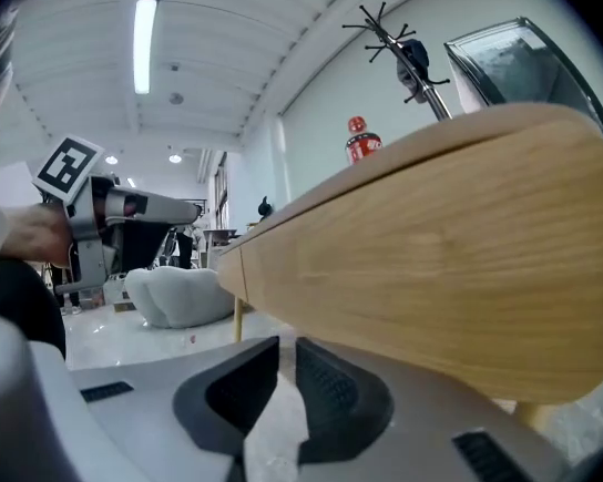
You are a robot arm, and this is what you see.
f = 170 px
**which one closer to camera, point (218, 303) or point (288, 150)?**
Point (218, 303)

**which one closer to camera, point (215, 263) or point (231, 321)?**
Point (231, 321)

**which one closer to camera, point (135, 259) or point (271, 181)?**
Point (135, 259)

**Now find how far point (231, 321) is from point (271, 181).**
~1.72m

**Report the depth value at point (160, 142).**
~2.16m

